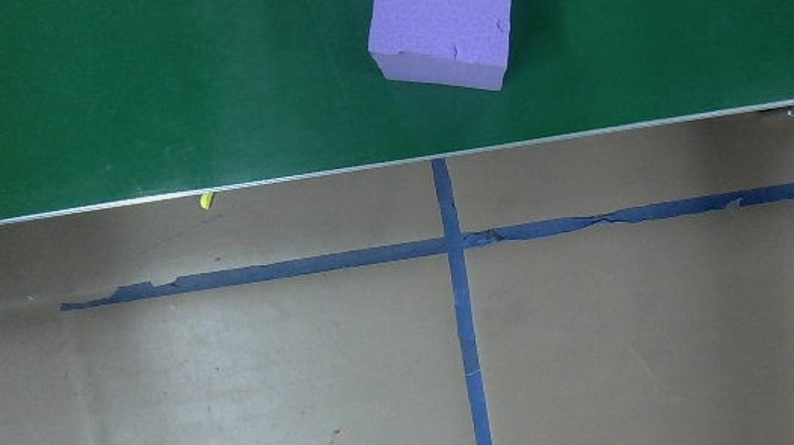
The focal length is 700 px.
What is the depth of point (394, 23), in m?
0.311
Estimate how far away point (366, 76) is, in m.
0.349
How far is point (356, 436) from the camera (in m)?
0.458
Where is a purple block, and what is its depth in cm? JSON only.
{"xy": [444, 15], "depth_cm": 31.1}
